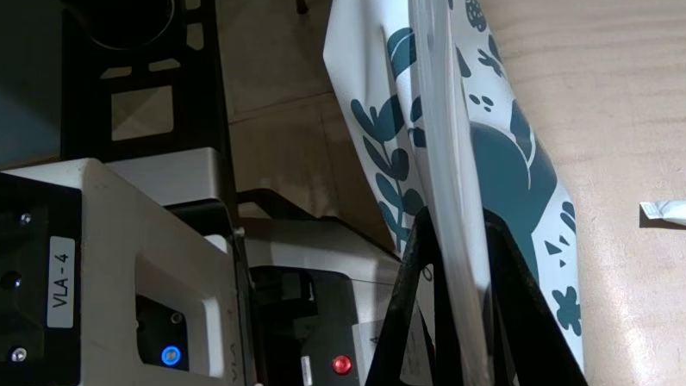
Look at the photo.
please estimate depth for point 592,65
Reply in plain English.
306 mm or so.

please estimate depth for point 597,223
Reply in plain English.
275 mm or so.

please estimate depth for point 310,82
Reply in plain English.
1196 mm or so.

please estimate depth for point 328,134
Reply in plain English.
1144 mm or so.

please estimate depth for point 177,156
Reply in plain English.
537 mm or so.

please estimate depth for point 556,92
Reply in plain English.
305 mm or so.

